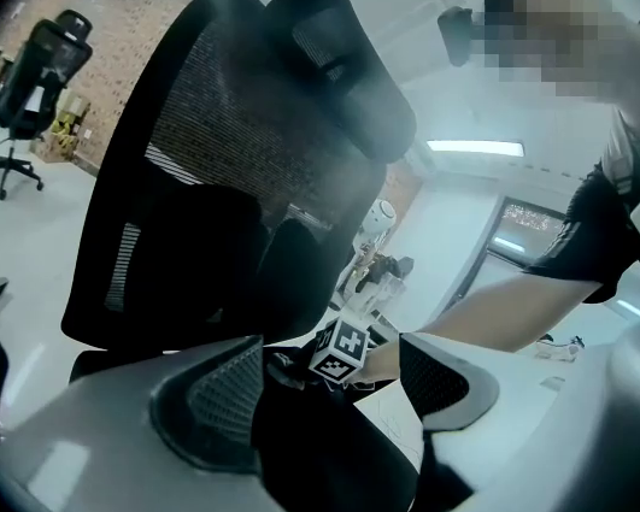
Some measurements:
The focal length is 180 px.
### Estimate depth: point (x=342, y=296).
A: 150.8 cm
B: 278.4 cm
B: 278.4 cm

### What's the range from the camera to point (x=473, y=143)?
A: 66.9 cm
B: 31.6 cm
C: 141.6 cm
C: 141.6 cm

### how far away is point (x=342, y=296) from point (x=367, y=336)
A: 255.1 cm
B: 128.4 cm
A: 255.1 cm

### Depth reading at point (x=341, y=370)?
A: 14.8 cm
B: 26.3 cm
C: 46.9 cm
B: 26.3 cm

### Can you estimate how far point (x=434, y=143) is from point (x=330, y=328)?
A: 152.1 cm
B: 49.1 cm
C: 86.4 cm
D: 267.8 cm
D: 267.8 cm

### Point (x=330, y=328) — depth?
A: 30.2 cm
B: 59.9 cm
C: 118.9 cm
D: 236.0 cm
A: 30.2 cm

